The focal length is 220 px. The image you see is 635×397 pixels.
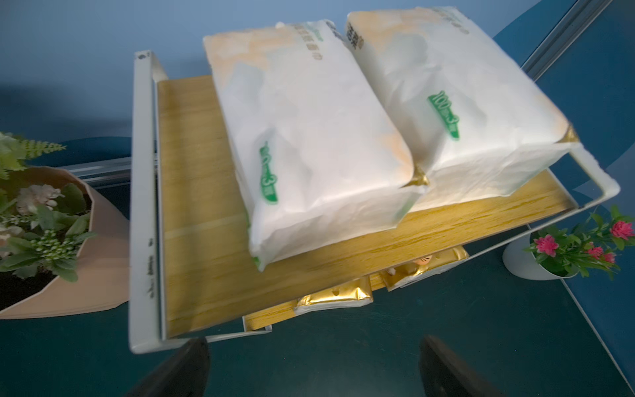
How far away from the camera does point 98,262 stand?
29.8 centimetres

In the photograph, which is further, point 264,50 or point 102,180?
point 102,180

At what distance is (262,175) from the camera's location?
3.63 inches

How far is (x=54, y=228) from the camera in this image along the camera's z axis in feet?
0.87

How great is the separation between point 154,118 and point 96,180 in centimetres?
44.9

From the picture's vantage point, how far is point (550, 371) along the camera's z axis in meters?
0.41

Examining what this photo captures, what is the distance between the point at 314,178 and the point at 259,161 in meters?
0.03

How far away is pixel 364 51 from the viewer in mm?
137

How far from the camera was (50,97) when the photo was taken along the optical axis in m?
0.35

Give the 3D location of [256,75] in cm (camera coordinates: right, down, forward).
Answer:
(-3.0, -6.4, 11.4)

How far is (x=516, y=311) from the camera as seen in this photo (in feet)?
1.46

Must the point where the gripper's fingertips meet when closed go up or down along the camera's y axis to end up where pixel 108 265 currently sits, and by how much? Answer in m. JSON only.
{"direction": "down", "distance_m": 0.025}

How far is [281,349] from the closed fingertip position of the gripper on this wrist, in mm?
359

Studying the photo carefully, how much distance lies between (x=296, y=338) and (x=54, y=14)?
0.54 metres

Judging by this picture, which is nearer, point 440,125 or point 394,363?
point 440,125

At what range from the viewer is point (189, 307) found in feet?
0.38

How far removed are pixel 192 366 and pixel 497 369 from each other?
0.54 m

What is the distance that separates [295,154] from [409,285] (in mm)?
442

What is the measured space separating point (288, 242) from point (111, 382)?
485 millimetres

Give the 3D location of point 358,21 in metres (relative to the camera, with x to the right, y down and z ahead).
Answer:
(0.029, -0.115, 0.145)

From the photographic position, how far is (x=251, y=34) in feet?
0.42

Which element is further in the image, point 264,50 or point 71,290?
point 71,290

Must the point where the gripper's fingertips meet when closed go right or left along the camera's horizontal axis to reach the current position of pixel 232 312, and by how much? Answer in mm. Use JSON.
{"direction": "left", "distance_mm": 43}

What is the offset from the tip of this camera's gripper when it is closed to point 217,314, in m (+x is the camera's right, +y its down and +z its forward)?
(-0.051, 0.001, 0.020)

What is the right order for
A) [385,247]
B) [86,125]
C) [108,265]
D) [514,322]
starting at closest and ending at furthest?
[385,247], [108,265], [86,125], [514,322]

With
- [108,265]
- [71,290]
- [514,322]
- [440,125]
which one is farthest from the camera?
[514,322]

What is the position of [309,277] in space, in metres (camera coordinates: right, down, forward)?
(-0.003, 0.036, 0.125)
